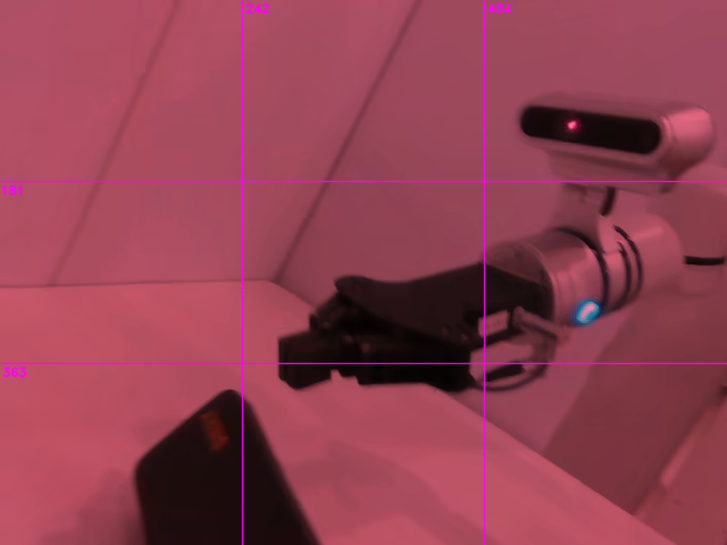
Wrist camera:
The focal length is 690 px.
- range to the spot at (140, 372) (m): 0.510
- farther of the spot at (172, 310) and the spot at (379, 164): spot at (379, 164)
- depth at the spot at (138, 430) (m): 0.436
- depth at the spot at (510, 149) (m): 0.776
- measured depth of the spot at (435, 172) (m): 0.831
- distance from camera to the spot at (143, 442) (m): 0.427
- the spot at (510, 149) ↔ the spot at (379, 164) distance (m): 0.169
